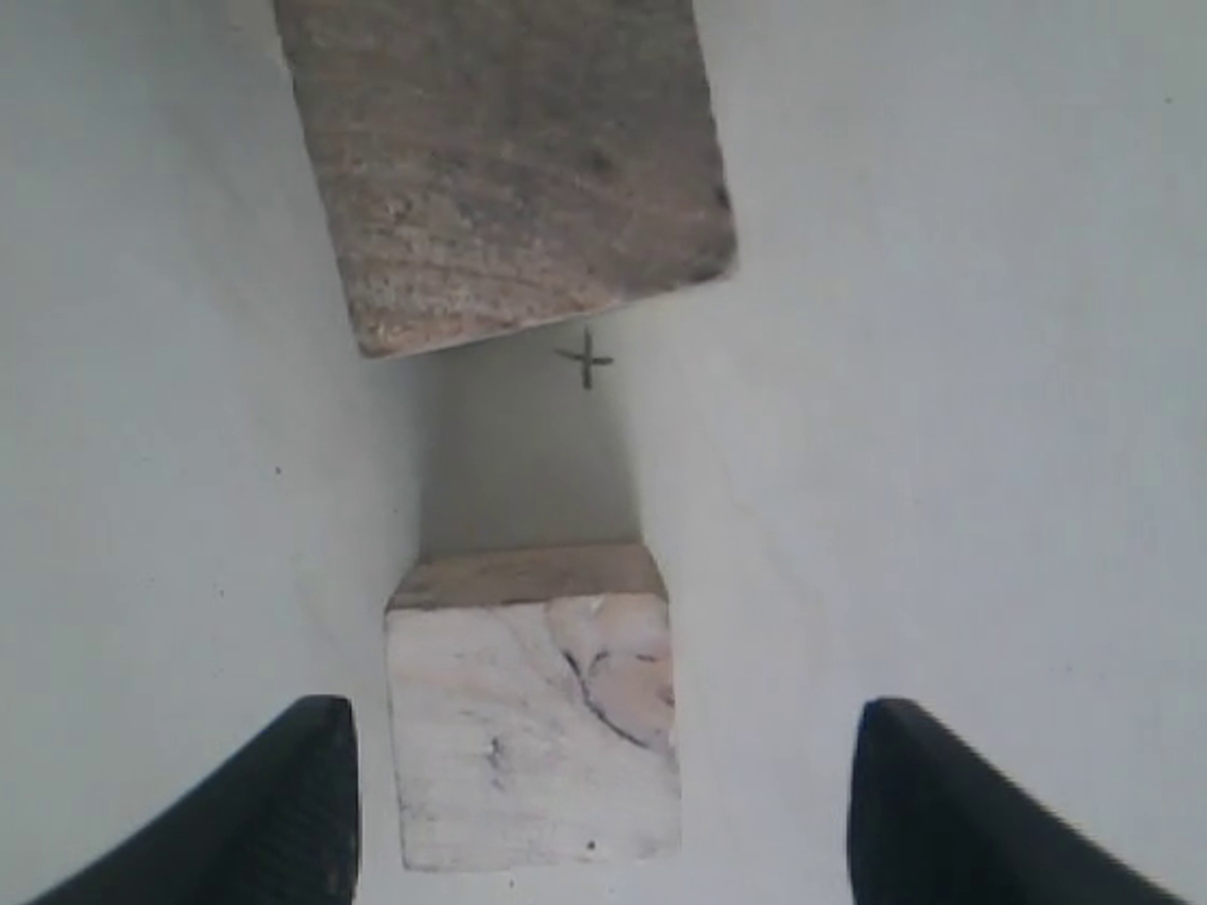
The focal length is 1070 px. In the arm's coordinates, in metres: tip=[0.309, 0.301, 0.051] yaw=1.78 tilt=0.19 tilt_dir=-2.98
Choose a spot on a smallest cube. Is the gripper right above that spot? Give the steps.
Smallest cube: pixel (530, 656)
Going straight down, the gripper lands at: (593, 682)
Gap right in the picture ≈ -0.008 m
Gap up in the picture ≈ 0.004 m
Picture right, in the arm's axes = (cos(yaw), sin(yaw)) = (cos(1.78), sin(1.78)) = (-0.208, 0.978)
Picture up, in the arm's axes = (-sin(yaw), cos(yaw)) = (-0.978, -0.208)
Move = gap right · picture right + gap up · picture up = -0.008 · (-0.208, 0.978) + 0.004 · (-0.978, -0.208) = (-0.002, -0.009) m
Goal = tip + move = (0.309, 0.301) + (-0.002, -0.009) = (0.307, 0.292) m
Length of the move = √((-0.002)² + (-0.009)²) = 0.009 m
Lined up (within 0.02 m)? 0.009 < 0.02, so yes
